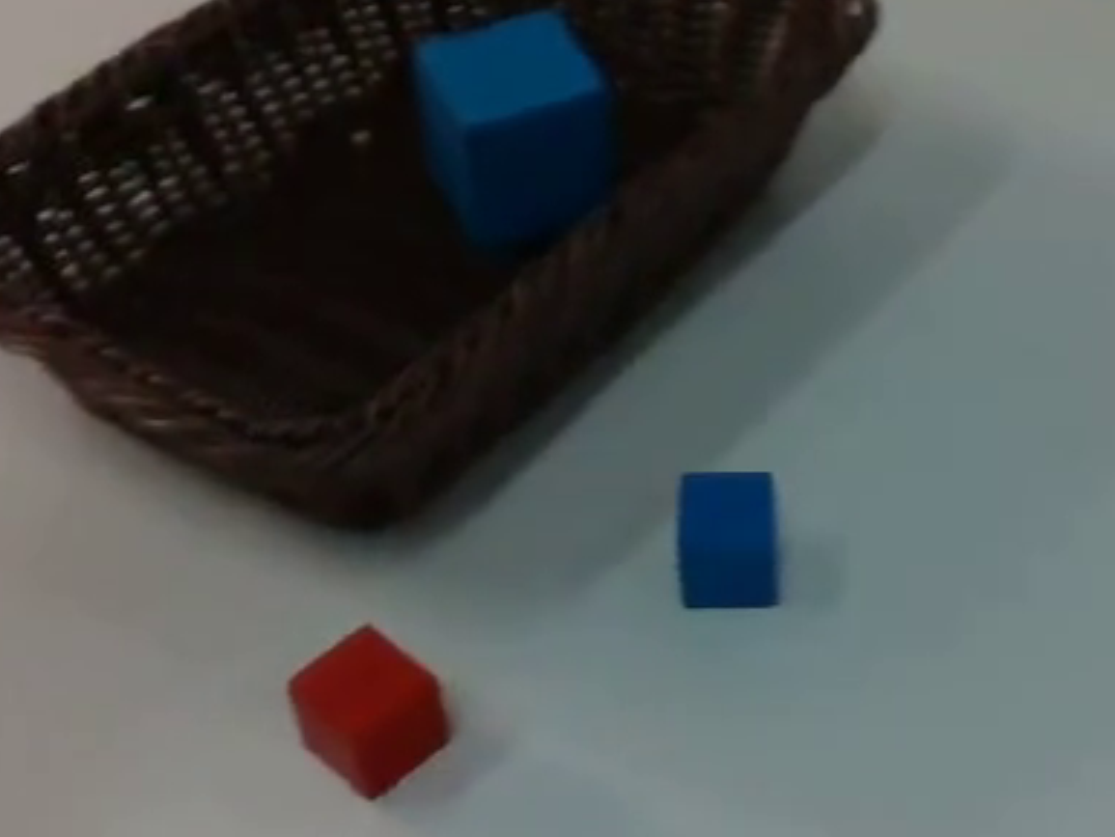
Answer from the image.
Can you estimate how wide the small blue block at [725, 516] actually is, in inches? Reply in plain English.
To grasp the small blue block at [725, 516], the gripper must open about 1.1 in.
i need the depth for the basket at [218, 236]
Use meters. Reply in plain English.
Relative to the camera, the basket at [218, 236] sits at a depth of 0.611 m.
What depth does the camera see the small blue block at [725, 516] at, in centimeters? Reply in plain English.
The depth of the small blue block at [725, 516] is 50.2 cm.
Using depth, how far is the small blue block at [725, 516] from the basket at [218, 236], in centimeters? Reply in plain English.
The distance from the small blue block at [725, 516] to the basket at [218, 236] is 23.3 cm.
